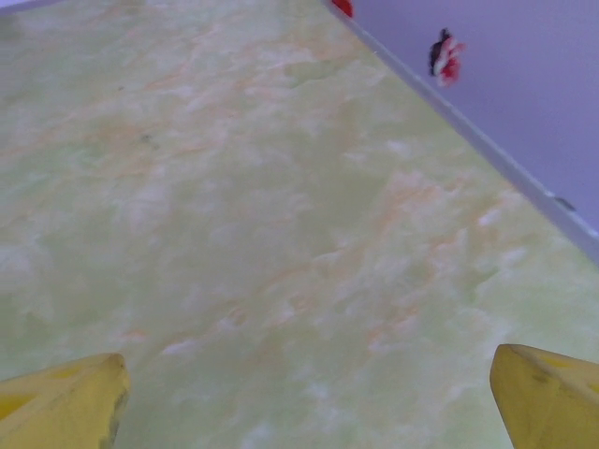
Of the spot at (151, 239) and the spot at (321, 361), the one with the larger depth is the spot at (151, 239).
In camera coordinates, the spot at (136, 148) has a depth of 24 cm.
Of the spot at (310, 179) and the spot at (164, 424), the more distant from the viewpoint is the spot at (310, 179).
